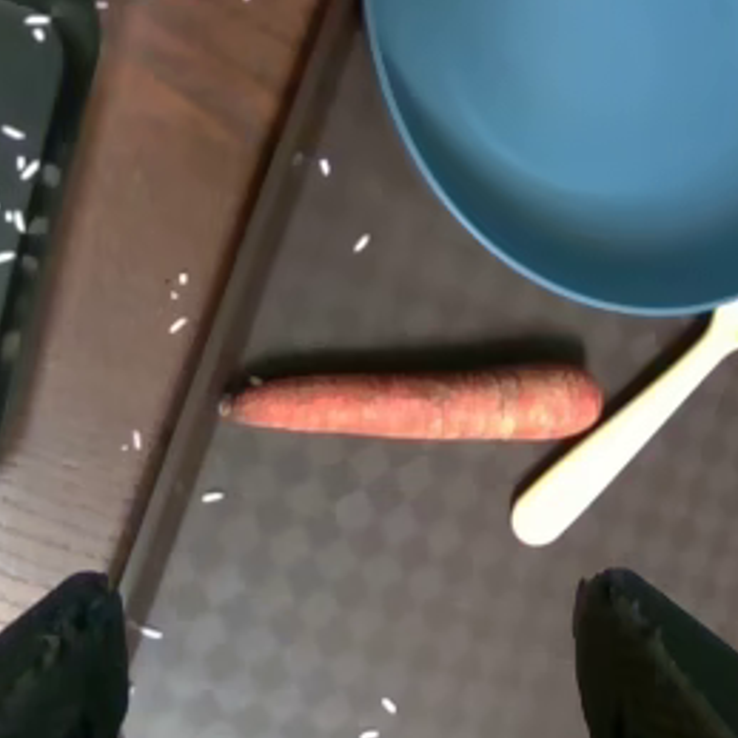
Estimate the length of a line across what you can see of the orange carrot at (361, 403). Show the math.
True span ≈ 13.1 cm
Opposite edges: (223, 403), (599, 403)
Apparent span = 599 - 223 = 376 px
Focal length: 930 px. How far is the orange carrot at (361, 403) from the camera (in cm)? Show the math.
Distance from the camera = focal length × true span / apparent span = 930 × 13.1 / 376 = 32.4 cm
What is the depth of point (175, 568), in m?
0.306
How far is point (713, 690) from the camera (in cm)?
6.6
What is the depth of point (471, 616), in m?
0.337
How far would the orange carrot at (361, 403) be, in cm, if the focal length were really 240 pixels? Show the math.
Distance from the camera = focal length × true span / apparent span = 240 × 13.1 / 376 = 8.4 cm
